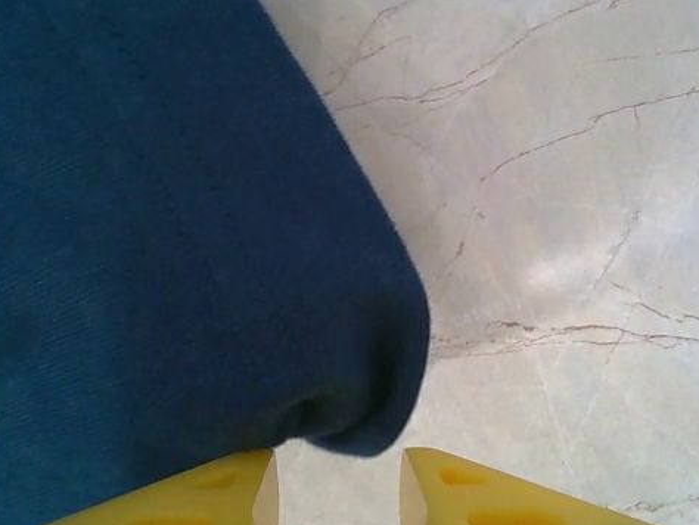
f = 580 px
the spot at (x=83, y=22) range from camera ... 7.2 centimetres
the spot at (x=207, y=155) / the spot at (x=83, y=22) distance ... 2.2 centimetres
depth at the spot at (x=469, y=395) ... 11.4 centimetres
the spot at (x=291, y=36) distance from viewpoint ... 8.4 centimetres
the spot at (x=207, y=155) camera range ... 7.9 centimetres
